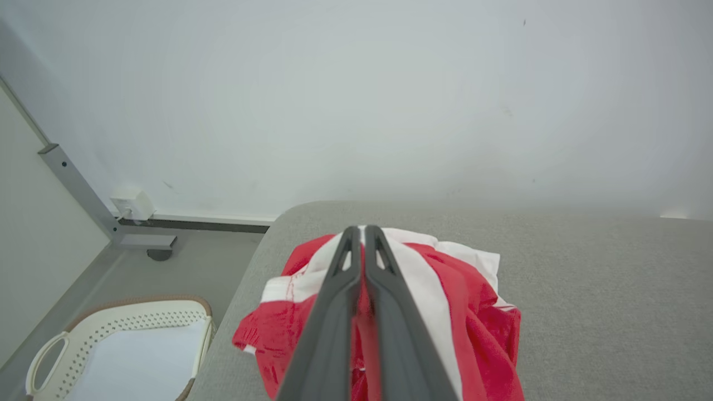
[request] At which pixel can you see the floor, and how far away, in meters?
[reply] 184,279, 0.724 m
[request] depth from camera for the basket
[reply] Around 0.550 m.
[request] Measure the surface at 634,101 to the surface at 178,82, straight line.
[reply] They're about 0.938 m apart.
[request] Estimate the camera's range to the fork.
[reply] This image doesn't seem to have a fork in it.
